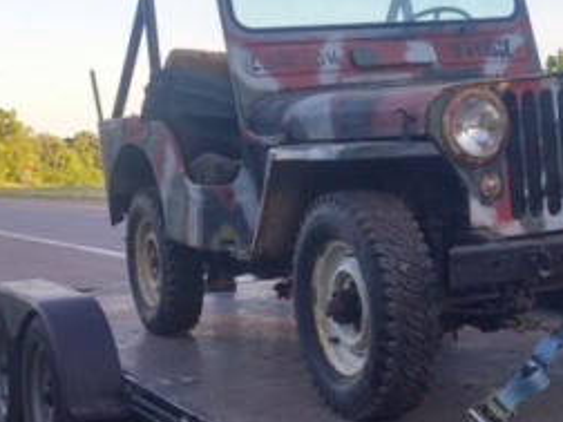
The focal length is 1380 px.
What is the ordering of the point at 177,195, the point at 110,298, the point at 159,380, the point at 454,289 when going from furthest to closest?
the point at 110,298
the point at 177,195
the point at 159,380
the point at 454,289

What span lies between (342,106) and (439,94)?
2.34ft

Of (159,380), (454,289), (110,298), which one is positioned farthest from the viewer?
(110,298)

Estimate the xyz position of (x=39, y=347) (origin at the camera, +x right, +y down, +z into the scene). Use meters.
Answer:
(-1.08, 0.61, 6.19)

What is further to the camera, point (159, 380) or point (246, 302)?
point (246, 302)

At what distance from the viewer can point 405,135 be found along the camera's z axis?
4.71 m

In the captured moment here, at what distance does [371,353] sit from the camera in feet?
14.8

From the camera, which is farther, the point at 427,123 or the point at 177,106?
the point at 177,106

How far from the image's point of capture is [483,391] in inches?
198

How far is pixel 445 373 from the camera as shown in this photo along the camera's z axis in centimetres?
534

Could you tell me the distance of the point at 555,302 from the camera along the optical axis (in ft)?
18.6

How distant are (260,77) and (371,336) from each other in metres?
1.98

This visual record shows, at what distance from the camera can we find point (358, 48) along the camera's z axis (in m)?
6.26

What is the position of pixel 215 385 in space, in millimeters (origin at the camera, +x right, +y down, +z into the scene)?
(-258, 683, 5421)

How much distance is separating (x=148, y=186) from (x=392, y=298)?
10.4ft

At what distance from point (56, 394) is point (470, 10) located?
267 cm

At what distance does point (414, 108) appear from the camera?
469 centimetres

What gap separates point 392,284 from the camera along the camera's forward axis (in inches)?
174

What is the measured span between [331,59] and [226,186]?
75 cm

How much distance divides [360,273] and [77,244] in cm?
1597

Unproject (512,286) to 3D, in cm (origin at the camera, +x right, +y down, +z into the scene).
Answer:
(76, 25, 450)

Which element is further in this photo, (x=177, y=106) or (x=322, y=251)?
(x=177, y=106)

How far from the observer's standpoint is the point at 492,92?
4.56 m
